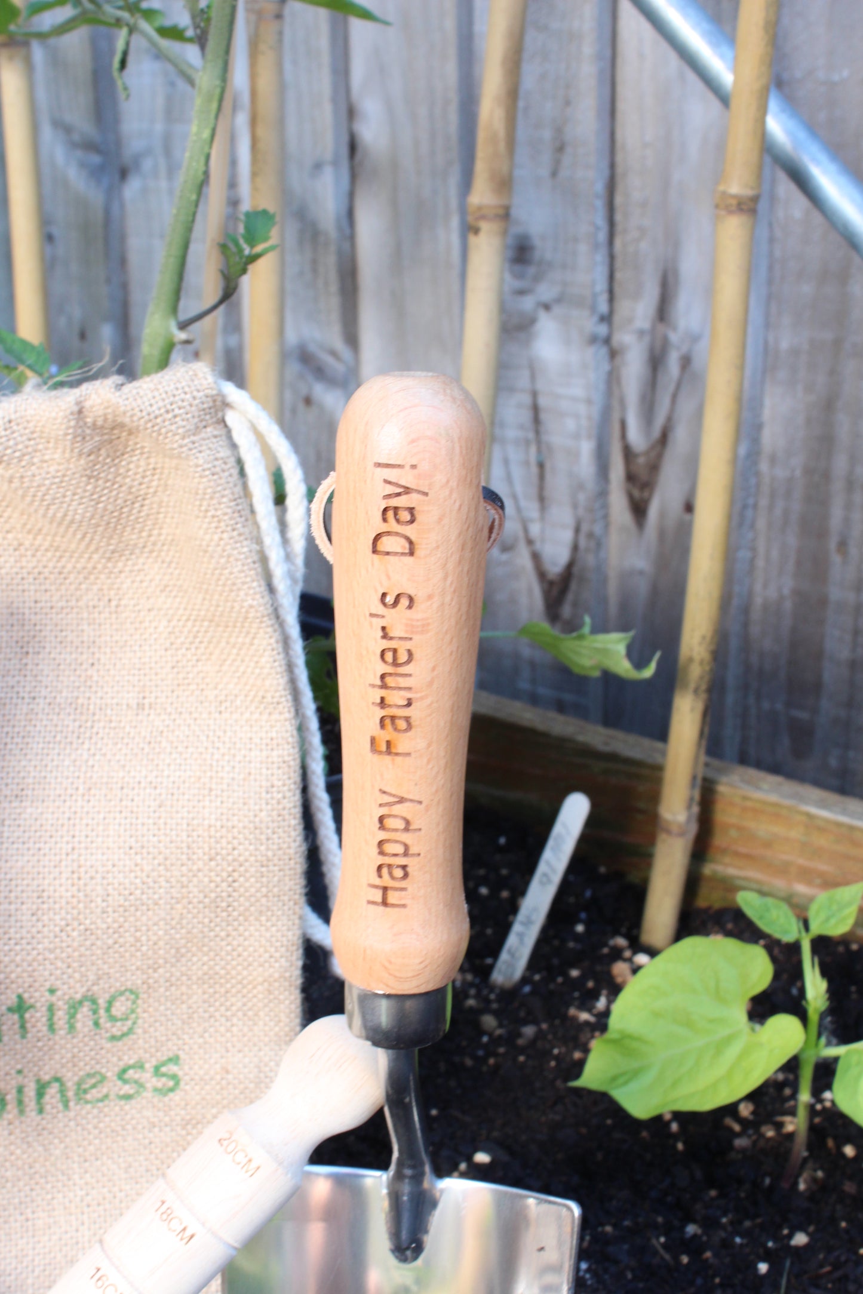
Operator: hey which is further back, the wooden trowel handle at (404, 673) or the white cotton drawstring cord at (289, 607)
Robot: white cotton drawstring cord
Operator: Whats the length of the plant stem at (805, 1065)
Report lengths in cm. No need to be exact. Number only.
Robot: 7
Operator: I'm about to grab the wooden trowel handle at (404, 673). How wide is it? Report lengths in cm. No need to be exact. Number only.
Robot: 3
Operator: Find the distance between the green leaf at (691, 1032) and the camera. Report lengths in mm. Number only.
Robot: 435
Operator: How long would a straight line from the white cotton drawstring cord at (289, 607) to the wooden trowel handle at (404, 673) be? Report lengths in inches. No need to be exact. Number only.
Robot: 4
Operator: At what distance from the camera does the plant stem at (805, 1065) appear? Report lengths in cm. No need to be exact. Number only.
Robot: 45
